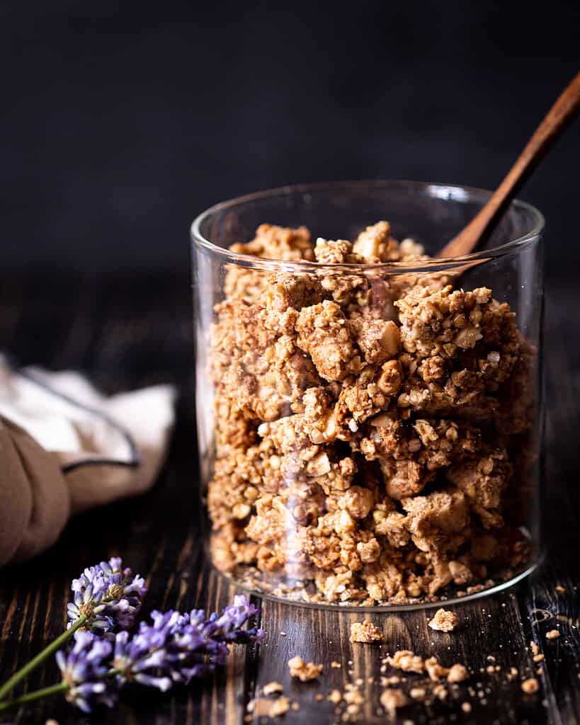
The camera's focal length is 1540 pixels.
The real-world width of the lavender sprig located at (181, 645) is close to 1.8 centimetres.
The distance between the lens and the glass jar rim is 39.7 centimetres.
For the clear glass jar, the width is 9.3 centimetres.
